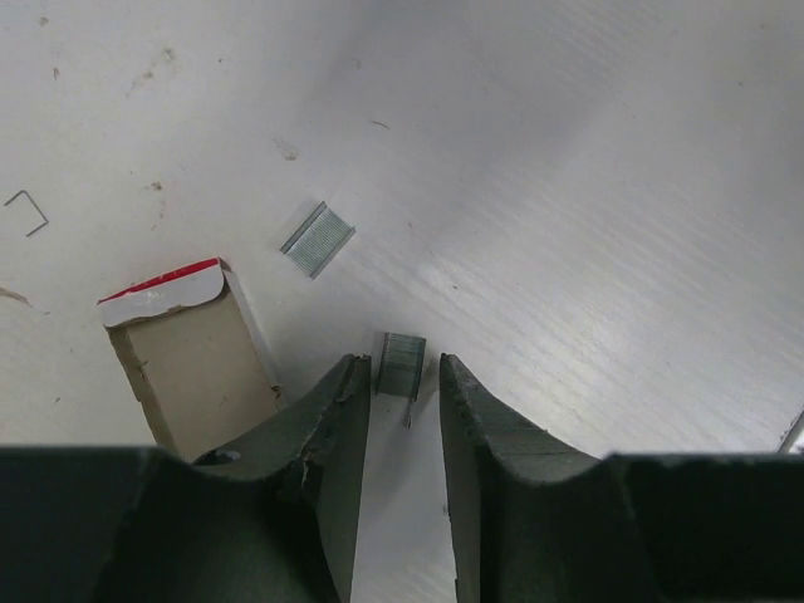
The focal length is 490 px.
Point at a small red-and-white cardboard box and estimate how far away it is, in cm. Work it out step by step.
Location: (185, 339)
Endpoints: (132, 386), (257, 330)
Span in pixels = √((257 - 132)² + (386 - 330)²) = 137 px
Real span ≈ 4.1 cm
Depth = focal length × real span / span in pixels = 490 × 4.1 / 137 = 14.7 cm
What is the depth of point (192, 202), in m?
0.154
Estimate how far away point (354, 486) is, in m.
0.114
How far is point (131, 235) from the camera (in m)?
0.152
